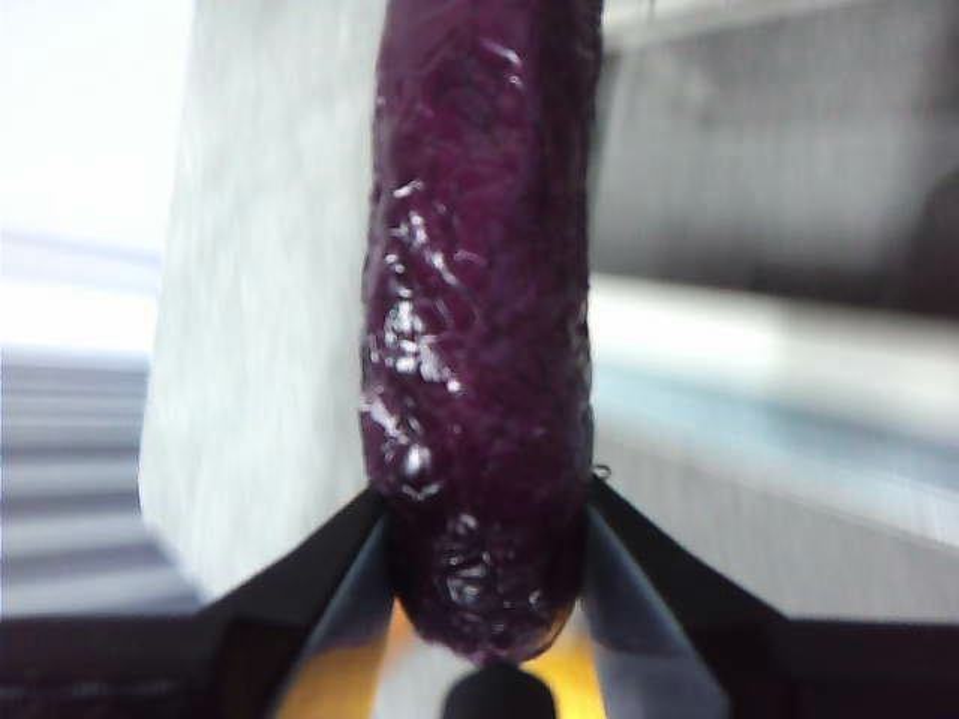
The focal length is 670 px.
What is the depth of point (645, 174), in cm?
27.7
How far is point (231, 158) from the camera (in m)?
0.609
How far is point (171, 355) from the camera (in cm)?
70.1
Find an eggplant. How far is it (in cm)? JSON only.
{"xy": [480, 331], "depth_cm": 9.6}
